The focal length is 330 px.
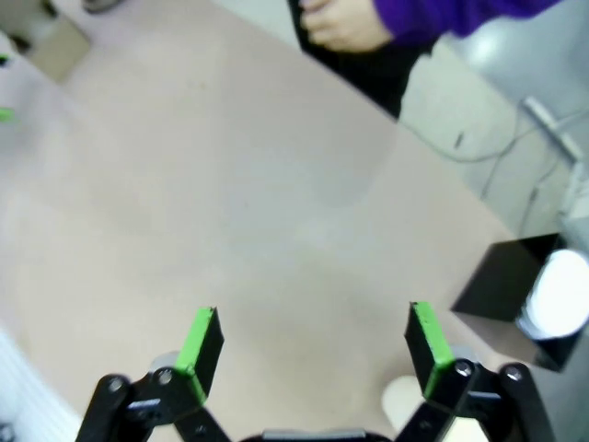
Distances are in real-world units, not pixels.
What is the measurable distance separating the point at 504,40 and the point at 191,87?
1965mm

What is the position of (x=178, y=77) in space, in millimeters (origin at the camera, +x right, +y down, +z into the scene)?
(-157, -204, 407)

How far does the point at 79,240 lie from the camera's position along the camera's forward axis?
1.245ft

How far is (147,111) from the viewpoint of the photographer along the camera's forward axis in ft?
1.314

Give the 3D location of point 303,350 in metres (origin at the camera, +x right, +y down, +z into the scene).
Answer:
(0.011, 0.146, 0.383)

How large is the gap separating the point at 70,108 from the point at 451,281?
588mm

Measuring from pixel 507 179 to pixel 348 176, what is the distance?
4.459 feet

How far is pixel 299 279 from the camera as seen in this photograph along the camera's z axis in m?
0.391

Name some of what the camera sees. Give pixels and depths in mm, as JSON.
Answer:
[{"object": "black cube-shaped box", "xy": [511, 281], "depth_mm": 316}]

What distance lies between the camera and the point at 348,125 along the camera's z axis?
0.413m

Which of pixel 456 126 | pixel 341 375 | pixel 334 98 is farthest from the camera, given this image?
pixel 456 126

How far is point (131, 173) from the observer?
1.286ft

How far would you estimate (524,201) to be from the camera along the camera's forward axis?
1357mm

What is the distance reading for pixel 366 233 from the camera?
15.78 inches

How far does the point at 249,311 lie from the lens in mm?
384

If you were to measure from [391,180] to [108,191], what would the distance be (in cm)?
36.4

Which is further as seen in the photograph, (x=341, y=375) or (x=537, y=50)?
(x=537, y=50)
